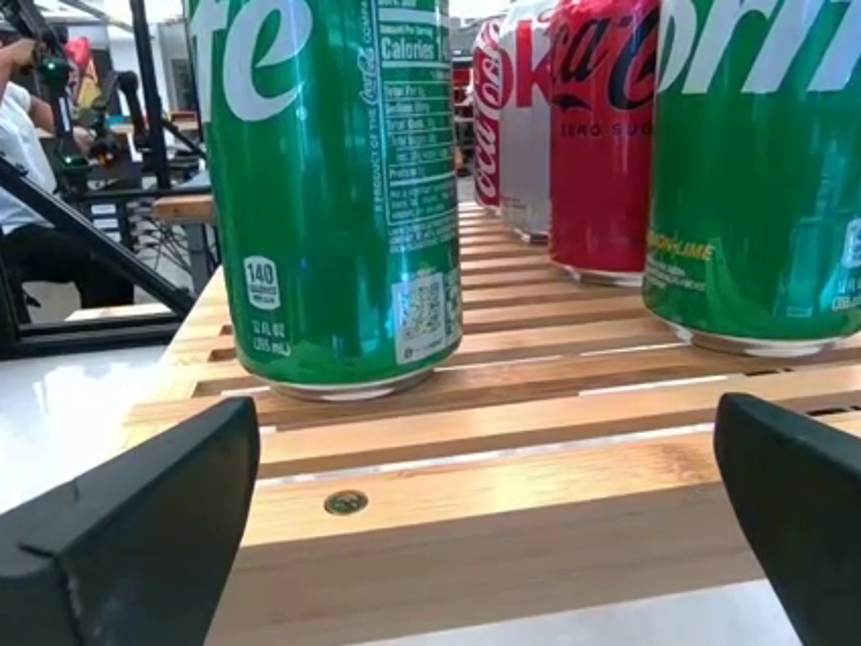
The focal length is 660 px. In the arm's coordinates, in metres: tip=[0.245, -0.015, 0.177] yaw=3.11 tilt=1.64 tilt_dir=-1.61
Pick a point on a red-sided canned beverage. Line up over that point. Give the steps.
Red-sided canned beverage: at (526, 118)
Spot straight below the gripper: (495, 557)
Offset right in the image ≈ 0.042 m
Offset up in the image ≈ 0.258 m
Image right, in the arm's axes = (cos(yaw), sin(yaw)) = (cos(3.11), sin(3.11)) = (-1.000, 0.032)
Image up, in the arm's axes = (-sin(yaw), cos(yaw)) = (-0.032, -1.000)
Move = offset right × image right + offset up × image up = 0.042 × (-1.000, 0.032) + 0.258 × (-0.032, -1.000) = (-0.050, -0.257) m
Goal = tip + move = (0.245, -0.015) + (-0.050, -0.257) = (0.195, -0.272) m
Length of the move = √((-0.050)² + (-0.257)²) = 0.262 m
Lined up before moving (within 0.02 m)? 0.262 ≥ 0.02, so no
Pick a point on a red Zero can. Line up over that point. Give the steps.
Red Zero can: at (608, 7)
Spot straight below the gripper: (495, 557)
Offset right in the image ≈ 0.057 m
Offset up in the image ≈ 0.160 m
Image right, in the arm's axes = (cos(yaw), sin(yaw)) = (cos(3.11), sin(3.11)) = (-1.000, 0.032)
Image up, in the arm's axes = (-sin(yaw), cos(yaw)) = (-0.032, -1.000)
Move = offset right × image right + offset up × image up = 0.057 × (-1.000, 0.032) + 0.160 × (-0.032, -1.000) = (-0.062, -0.158) m
Goal = tip + move = (0.245, -0.015) + (-0.062, -0.158) = (0.183, -0.173) m
Length of the move = √((-0.062)² + (-0.158)²) = 0.170 m
Lined up before moving (within 0.02 m)? 0.170 ≥ 0.02, so no
